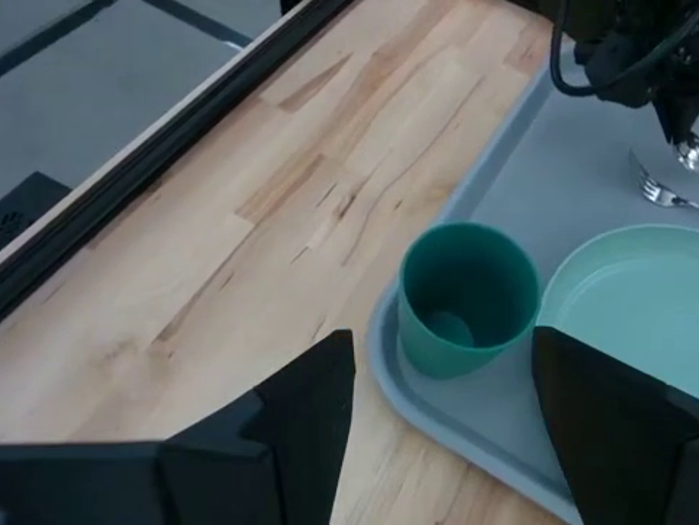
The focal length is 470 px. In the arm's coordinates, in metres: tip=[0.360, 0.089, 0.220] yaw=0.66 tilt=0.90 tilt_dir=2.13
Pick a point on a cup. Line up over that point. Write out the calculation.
Cup: at (468, 298)
Where the gripper would land: (372, 478)
Gap right in the image ≈ 0.061 m
Gap up in the image ≈ 0.112 m
Image right, in the arm's axes = (cos(yaw), sin(yaw)) = (cos(0.66), sin(0.66)) = (0.790, 0.613)
Image up, in the arm's axes = (-sin(yaw), cos(yaw)) = (-0.613, 0.790)
Move = gap right * image right + gap up * image up = 0.061 * (0.790, 0.613) + 0.112 * (-0.613, 0.790) = (-0.020, 0.126) m
Target = tip + move = (0.360, 0.089) + (-0.020, 0.126) = (0.340, 0.215) m
Distance to move = sqrt((-0.020)^2 + 0.126^2) = 0.128 m
Lined up already (within 0.02 m)? 0.128 >= 0.02, so no
